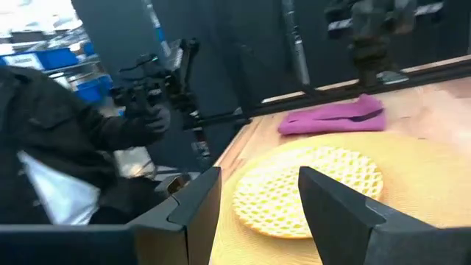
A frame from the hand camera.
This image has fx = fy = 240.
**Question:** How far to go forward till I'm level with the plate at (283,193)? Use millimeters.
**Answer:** Roughly 218mm.

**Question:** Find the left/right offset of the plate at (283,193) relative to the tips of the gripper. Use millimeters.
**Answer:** Roughly 63mm to the right for the plate at (283,193).

